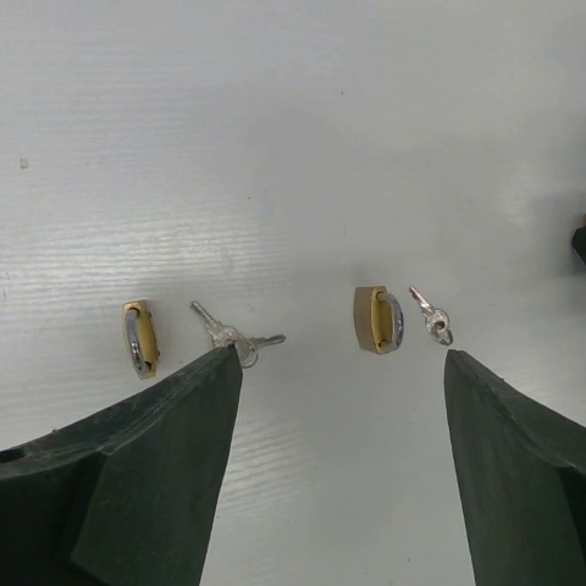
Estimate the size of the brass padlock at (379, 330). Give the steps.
True size ≈ 3.7 cm
Edge pixels: (376, 287), (381, 354)
Size in pixels = √((381 − 376)² + (354 − 287)²) = 67 px
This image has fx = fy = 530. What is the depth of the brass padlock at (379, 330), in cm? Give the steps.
Depth = focal length × true size ÷ size in pixels = 530 × 3.7 ÷ 67 = 29.3 cm
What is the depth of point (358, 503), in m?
0.32
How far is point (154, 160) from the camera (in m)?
0.28
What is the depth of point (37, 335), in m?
0.26
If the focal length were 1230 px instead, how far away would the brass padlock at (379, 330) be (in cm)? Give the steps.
Depth = focal length × true size ÷ size in pixels = 1230 × 3.7 ÷ 67 = 67.9 cm
